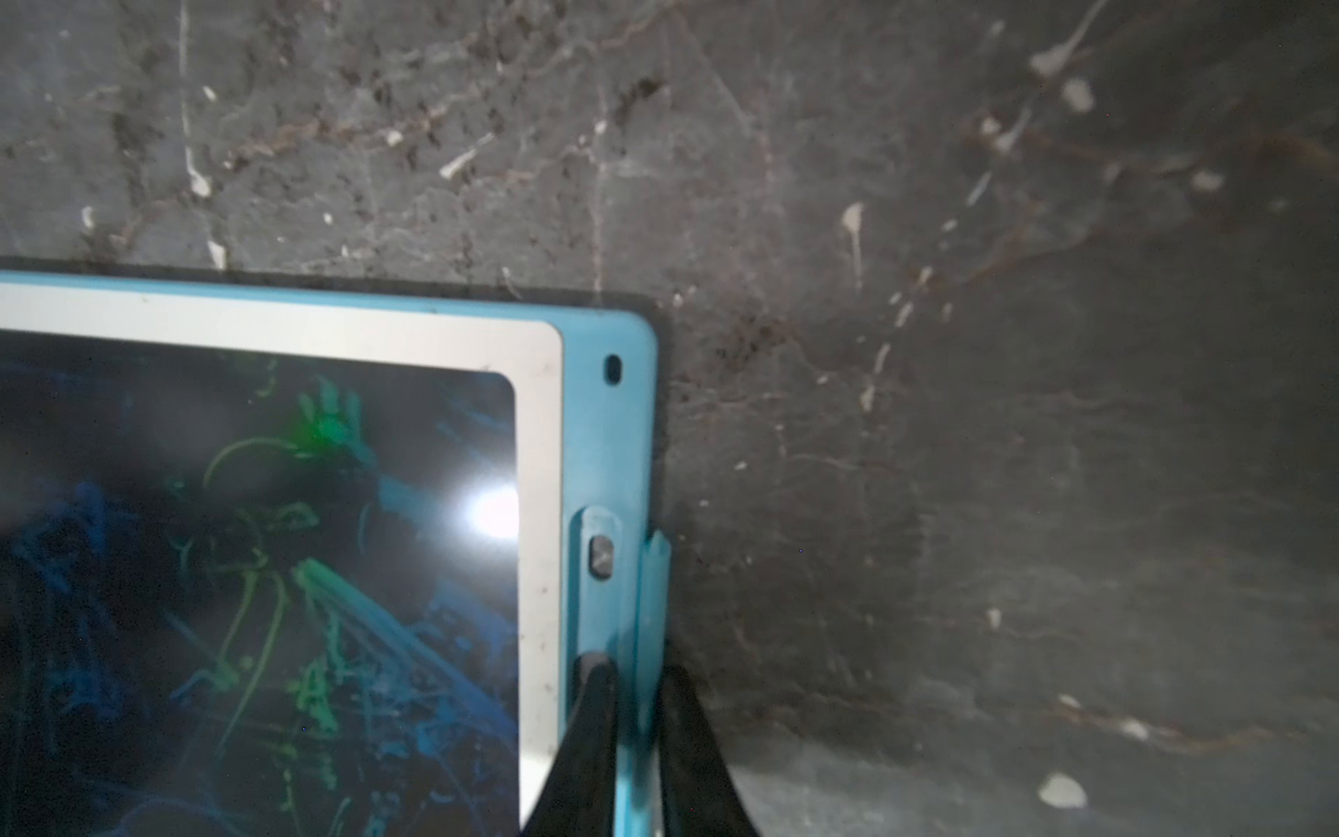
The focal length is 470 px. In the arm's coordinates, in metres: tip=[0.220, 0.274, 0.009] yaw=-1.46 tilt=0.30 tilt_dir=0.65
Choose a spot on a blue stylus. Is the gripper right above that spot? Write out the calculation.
Blue stylus: pixel (650, 601)
Going straight down, the gripper lands at: (654, 686)
Gap right in the picture ≈ 0.000 m
Gap up in the picture ≈ 0.020 m
Picture right, in the arm's axes = (cos(yaw), sin(yaw)) = (cos(-1.46), sin(-1.46)) = (0.111, -0.994)
Picture up, in the arm's axes = (-sin(yaw), cos(yaw)) = (0.994, 0.111)
Move = gap right × picture right + gap up × picture up = 0.000 × (0.111, -0.994) + 0.020 × (0.994, 0.111) = (0.020, 0.002) m
Target = tip + move = (0.220, 0.274) + (0.020, 0.002) = (0.240, 0.276) m
Distance to move = √(0.020² + 0.002²) = 0.02010 m
Lined up (within 0.02 m)? 0.02010 ≥ 0.02, so no
